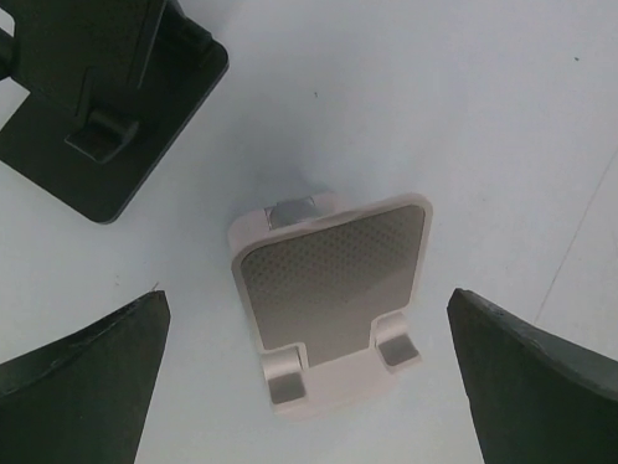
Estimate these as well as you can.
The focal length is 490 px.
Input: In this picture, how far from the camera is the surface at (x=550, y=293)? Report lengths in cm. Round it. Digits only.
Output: 28
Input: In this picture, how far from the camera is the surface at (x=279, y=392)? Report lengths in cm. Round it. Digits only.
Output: 20
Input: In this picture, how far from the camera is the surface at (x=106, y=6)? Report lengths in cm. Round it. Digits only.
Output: 16
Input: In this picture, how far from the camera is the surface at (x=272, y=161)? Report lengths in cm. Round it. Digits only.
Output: 26
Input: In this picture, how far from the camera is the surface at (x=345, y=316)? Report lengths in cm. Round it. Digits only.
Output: 19
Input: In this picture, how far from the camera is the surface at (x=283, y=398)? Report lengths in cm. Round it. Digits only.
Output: 20
